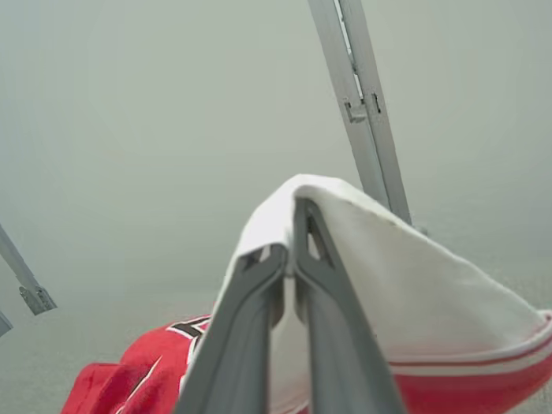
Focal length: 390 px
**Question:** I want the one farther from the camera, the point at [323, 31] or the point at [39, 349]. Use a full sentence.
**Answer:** When the point at [323, 31] and the point at [39, 349] are compared by camera distance, the farther is the point at [323, 31].

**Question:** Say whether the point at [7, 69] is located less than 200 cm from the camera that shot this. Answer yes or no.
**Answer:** yes

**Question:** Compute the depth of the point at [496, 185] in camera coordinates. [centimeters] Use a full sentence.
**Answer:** The camera sees the point at [496, 185] at a depth of 61.0 cm.

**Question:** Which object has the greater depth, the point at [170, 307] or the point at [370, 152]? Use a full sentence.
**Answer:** Between the point at [370, 152] and the point at [170, 307], the one that lies farther from the camera is the point at [370, 152].

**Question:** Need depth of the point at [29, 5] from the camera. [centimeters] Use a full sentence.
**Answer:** Measured from the camera, the point at [29, 5] is 67.7 cm away.

